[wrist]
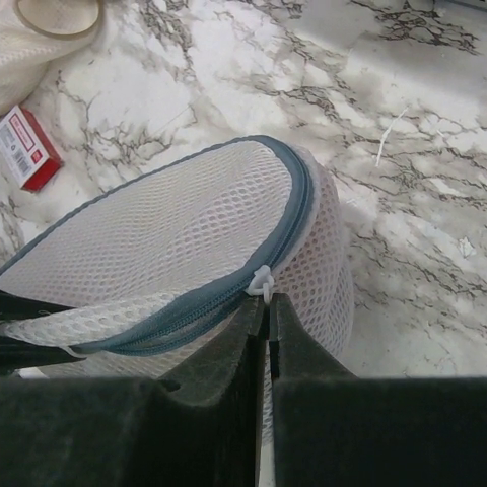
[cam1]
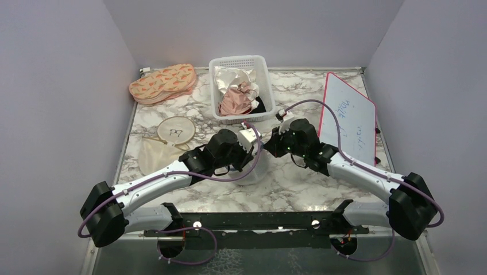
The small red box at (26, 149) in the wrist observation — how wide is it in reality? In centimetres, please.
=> Maybe 4.1 cm.
